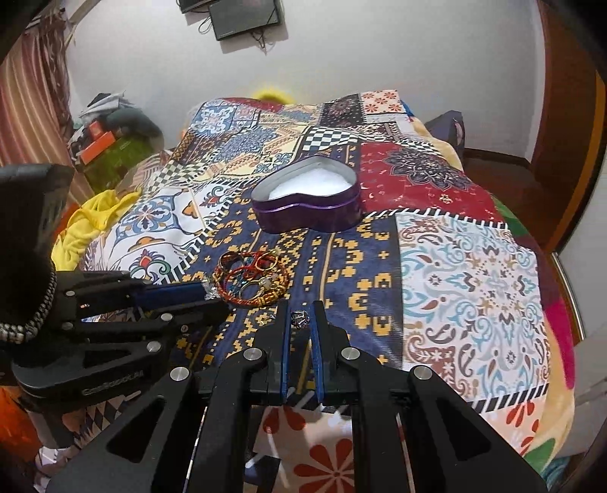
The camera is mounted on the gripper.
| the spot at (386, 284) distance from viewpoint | 0.139 metres |
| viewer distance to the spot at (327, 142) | 0.344 metres |
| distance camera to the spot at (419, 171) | 0.231 metres |
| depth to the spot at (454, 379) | 0.088 metres |
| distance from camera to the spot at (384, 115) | 0.577 metres |
